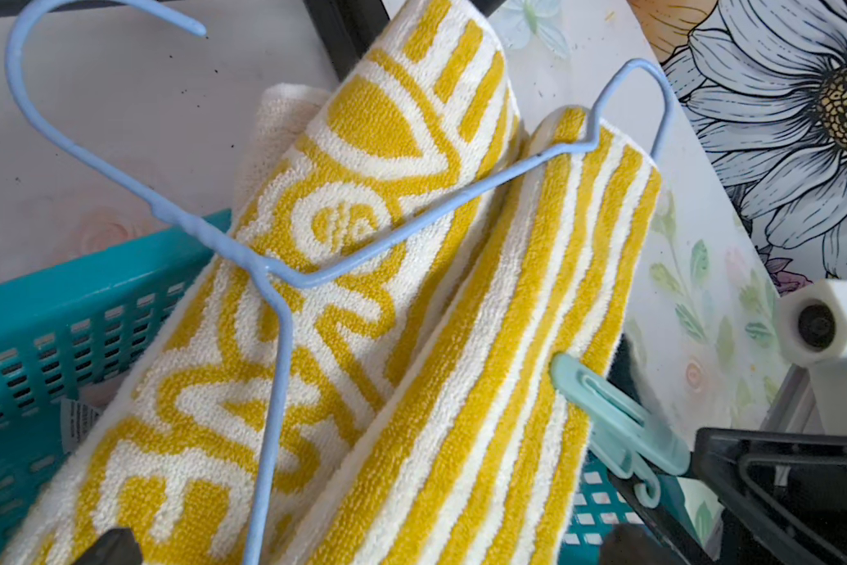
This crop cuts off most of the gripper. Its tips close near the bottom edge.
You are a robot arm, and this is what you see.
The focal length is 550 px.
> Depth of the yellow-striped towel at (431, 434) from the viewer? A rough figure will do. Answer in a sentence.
From the lens, the yellow-striped towel at (431, 434) is about 16 cm away.
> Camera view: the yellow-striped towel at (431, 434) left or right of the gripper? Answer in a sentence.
Relative to the end effector, the yellow-striped towel at (431, 434) falls on the right.
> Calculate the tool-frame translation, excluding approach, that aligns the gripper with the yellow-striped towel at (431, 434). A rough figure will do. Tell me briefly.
Move the gripper 1 cm right and 3 cm down.
